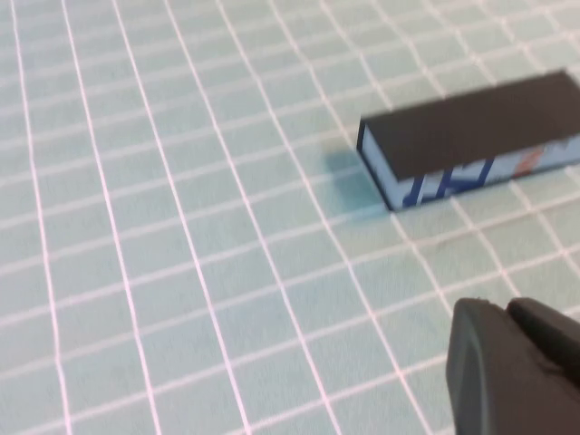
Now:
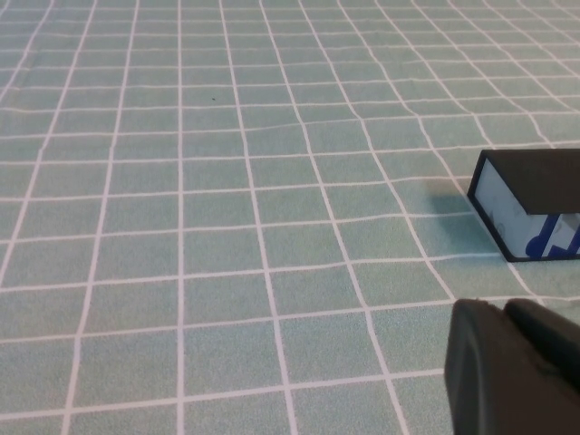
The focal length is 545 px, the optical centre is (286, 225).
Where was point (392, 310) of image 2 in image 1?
[302, 279]
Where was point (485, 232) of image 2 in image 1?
[371, 186]
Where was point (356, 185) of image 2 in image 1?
[261, 156]
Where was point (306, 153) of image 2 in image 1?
[212, 126]
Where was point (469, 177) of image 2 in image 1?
[357, 127]
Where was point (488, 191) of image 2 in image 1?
[371, 149]
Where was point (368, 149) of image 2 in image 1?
[268, 113]
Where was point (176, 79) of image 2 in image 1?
[71, 55]
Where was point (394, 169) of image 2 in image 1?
[293, 130]
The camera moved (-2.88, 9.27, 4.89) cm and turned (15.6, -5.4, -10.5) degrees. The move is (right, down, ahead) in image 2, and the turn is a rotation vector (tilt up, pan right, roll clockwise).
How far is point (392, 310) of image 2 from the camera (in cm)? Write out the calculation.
Same point in image 1: (302, 279)
Lens distortion: small
Without the rotation = (302, 279) rotated by (-15.6, 5.4, 10.5) degrees = (331, 444)
Shift in y = 444 - 310 = 134 px
Pixels from centre = 444 - 225 = 219 px
Depth = (focal length · move down - pixels from centre · move ahead) / shift = (545 · 9.27 - 219 · 4.89) / 134 = (5052.15 - 1070.91) / 134 = 3981.24 / 134 = 29.7 cm
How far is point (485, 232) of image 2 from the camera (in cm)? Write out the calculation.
Same point in image 1: (371, 186)
Lens distortion: small
Without the rotation = (371, 186) rotated by (-15.6, 5.4, 10.5) degrees = (419, 358)
Shift in y = 358 - 232 = 126 px
Pixels from centre = 358 - 225 = 133 px
Depth = (focal length · move down - pixels from centre · move ahead) / shift = (545 · 9.27 - 133 · 4.89) / 126 = (5052.15 - 650.37) / 126 = 4401.78 / 126 = 34.9 cm
